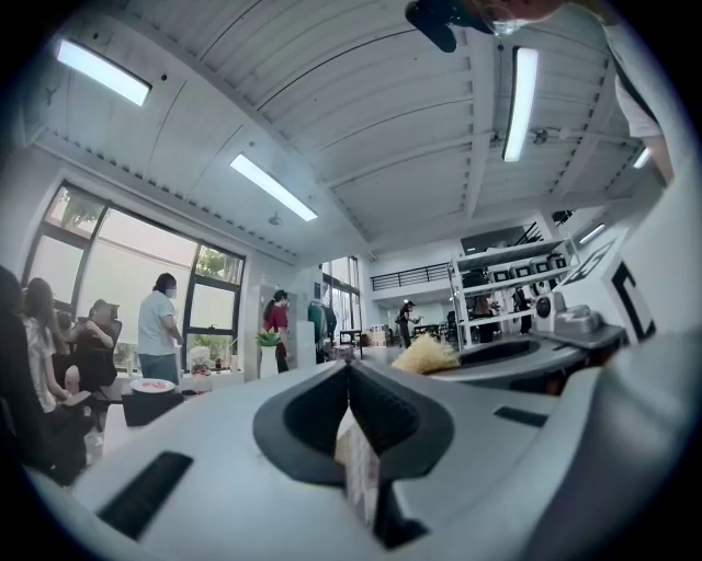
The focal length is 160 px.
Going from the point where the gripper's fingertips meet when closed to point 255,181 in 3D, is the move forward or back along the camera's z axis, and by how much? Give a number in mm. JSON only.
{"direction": "forward", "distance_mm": 1279}

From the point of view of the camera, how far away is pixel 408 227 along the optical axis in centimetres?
293.8

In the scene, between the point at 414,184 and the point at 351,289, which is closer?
the point at 414,184

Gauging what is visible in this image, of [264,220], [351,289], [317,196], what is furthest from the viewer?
[351,289]

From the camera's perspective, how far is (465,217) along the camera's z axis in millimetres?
2495

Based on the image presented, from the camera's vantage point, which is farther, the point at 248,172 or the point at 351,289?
the point at 351,289

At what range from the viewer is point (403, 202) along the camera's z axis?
7.778 feet

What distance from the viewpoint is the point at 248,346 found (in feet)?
7.827

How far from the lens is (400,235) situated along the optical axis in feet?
9.791

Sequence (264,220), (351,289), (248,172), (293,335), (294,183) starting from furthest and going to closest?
(351,289)
(293,335)
(264,220)
(294,183)
(248,172)

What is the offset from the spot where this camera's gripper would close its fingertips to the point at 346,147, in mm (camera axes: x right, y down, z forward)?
(-36, -1482, 1377)

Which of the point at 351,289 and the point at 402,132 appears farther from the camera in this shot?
the point at 351,289

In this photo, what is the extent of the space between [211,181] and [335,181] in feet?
5.397

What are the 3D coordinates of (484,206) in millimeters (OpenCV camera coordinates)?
(2461, -1348, 2357)

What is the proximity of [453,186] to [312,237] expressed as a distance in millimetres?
2643

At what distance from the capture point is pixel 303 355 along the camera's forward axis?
10.061 feet

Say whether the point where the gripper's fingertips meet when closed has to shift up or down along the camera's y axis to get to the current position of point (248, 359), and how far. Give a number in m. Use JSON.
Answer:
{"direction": "down", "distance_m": 1.255}

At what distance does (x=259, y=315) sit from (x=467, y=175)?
376.2cm

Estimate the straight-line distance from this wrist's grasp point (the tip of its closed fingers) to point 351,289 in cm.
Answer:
536.8

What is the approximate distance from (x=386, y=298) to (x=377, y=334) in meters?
1.342

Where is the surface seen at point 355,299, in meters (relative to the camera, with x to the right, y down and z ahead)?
(0.242, 0.651, 5.533)

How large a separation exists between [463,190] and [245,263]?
4.126 meters

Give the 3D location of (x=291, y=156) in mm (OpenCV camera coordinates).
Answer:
(-569, -1235, 1360)

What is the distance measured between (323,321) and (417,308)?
3.955m

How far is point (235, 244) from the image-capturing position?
8.766ft

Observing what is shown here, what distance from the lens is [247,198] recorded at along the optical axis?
2.029 metres

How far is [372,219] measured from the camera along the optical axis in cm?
278.6
